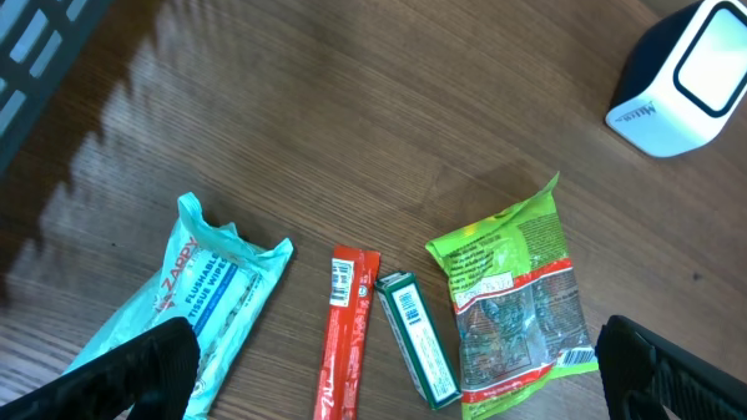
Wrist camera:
Query: What's the approach-axis offset to the bag located at <212, 284> from the fingertips? Use a full sentence.
Result: The forward distance from the fingertips along the gripper's pointing direction to the bag located at <212, 284> is 122 millimetres.
Query: Please report the distance between the fingertips and the green snack packet located at <503, 258>. Use a full sentence.
Result: The Euclidean distance from the gripper fingertips to the green snack packet located at <503, 258> is 223 millimetres.
Query: Does the end effector have to travel left to line up with the bag located at <212, 284>?
Result: Yes.
